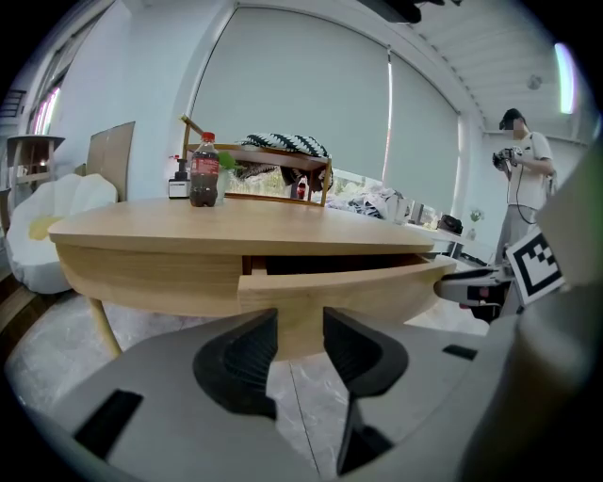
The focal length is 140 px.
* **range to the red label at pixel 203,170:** 238 mm
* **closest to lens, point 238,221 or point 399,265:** point 238,221
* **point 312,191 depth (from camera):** 965 mm
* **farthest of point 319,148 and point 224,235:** point 319,148
